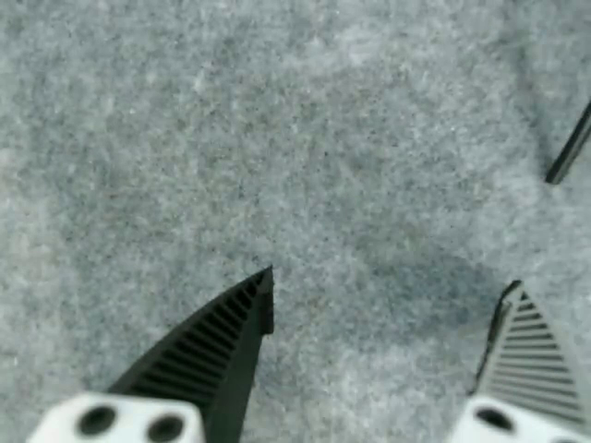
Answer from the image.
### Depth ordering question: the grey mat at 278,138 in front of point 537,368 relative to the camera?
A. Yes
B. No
B. No

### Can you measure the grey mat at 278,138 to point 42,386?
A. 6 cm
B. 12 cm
B. 12 cm

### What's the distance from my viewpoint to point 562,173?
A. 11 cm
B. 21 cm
A. 11 cm

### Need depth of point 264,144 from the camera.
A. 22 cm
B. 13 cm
B. 13 cm

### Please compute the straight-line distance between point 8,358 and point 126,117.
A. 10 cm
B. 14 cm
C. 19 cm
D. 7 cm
A. 10 cm

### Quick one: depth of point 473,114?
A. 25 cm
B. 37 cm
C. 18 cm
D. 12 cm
D. 12 cm

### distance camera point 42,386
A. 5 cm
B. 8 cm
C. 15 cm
C. 15 cm

